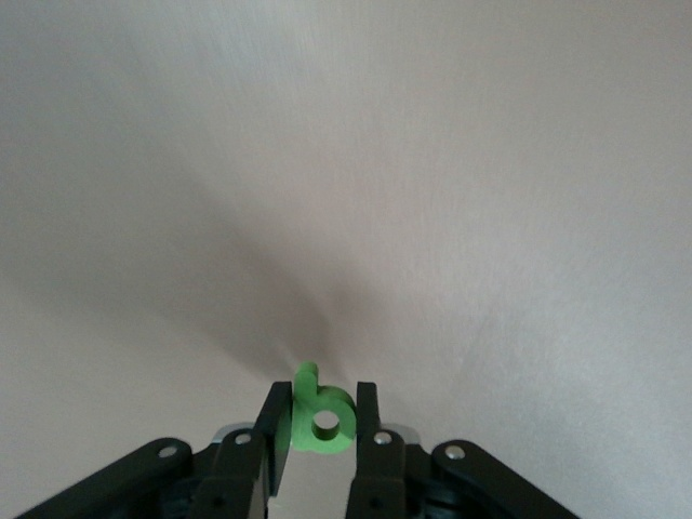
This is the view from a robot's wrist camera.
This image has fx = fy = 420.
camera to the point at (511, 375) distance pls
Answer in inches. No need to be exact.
The point at (511, 375) sits about 7 in away.
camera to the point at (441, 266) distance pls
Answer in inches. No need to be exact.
The point at (441, 266) sits about 7 in away.
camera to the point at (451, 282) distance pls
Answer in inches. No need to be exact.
The point at (451, 282) sits about 7 in away.
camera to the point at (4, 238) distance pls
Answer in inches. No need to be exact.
The point at (4, 238) sits about 7 in away.
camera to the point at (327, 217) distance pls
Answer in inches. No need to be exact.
The point at (327, 217) sits about 7 in away.
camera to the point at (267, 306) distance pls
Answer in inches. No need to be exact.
The point at (267, 306) sits about 7 in away.
